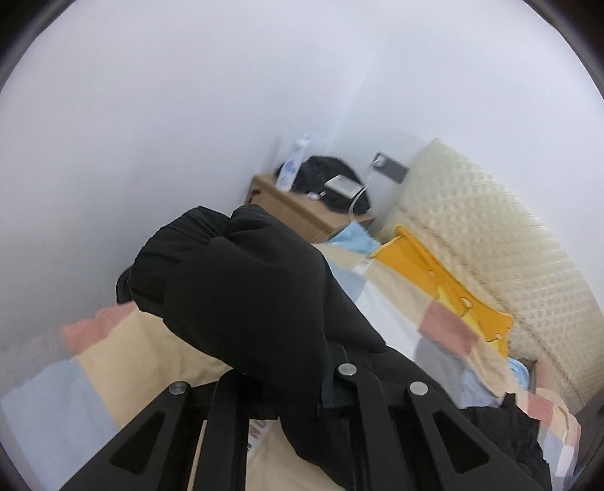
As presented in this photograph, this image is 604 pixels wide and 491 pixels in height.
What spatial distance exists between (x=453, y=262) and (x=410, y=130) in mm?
608

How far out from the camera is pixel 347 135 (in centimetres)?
103.0

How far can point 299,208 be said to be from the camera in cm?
78.6

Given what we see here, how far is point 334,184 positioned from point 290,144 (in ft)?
0.838

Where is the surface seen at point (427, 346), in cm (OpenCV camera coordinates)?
(30.0, 19.2, 45.9)

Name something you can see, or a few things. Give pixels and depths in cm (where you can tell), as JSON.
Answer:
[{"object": "wooden nightstand", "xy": [298, 207], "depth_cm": 78.6}, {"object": "sleeve cuff", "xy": [147, 279]}]

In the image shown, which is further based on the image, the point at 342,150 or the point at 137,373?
the point at 342,150

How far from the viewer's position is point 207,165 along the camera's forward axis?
0.689 m

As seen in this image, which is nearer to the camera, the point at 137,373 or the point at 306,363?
the point at 306,363

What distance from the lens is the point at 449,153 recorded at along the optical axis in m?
0.703

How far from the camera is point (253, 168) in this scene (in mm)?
845

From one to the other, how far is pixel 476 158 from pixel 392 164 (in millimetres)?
402

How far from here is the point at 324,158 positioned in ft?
3.469

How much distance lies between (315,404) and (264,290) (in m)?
0.040

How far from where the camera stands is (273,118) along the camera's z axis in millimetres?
737

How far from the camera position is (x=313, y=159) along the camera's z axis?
103.9 cm

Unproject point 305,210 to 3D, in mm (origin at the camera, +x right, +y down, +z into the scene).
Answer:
(20, -179, 774)
